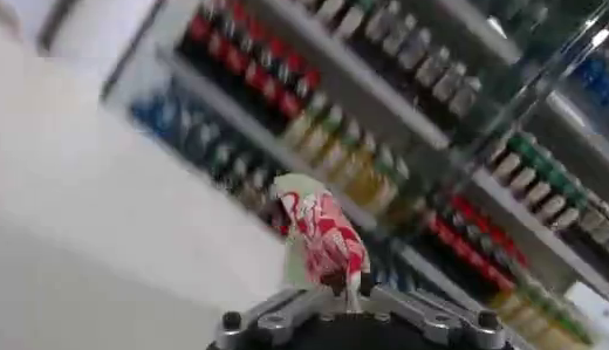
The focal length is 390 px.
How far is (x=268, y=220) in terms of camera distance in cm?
132.5

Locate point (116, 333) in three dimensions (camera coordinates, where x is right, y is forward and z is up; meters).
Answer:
(-0.137, 0.284, -0.115)

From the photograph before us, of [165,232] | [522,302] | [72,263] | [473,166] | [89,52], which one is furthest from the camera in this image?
[89,52]

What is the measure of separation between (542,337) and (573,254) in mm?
342

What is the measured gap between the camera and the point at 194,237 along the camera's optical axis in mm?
441

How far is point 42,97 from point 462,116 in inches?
44.88

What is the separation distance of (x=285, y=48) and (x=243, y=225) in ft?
2.858

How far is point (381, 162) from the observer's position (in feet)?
4.190

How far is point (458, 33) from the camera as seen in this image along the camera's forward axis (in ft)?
4.335

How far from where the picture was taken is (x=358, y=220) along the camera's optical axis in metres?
1.273

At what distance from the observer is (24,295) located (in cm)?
26.3

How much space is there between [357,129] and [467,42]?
49.9 centimetres

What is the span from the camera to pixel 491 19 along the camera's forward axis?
1217 millimetres

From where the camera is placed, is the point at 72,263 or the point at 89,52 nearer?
the point at 72,263

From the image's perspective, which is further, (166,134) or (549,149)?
(549,149)

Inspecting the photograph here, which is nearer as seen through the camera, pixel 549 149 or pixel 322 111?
pixel 322 111

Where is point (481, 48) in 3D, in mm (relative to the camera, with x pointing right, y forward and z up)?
(601, 1281, 427)

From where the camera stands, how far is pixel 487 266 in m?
1.325

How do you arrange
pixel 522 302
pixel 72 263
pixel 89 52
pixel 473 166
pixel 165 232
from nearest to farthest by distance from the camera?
1. pixel 72 263
2. pixel 165 232
3. pixel 473 166
4. pixel 522 302
5. pixel 89 52

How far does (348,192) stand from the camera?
4.257ft

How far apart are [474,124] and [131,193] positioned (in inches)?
42.08

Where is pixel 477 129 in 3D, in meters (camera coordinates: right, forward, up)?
(0.534, 1.167, 0.141)

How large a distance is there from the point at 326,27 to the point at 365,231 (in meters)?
0.669
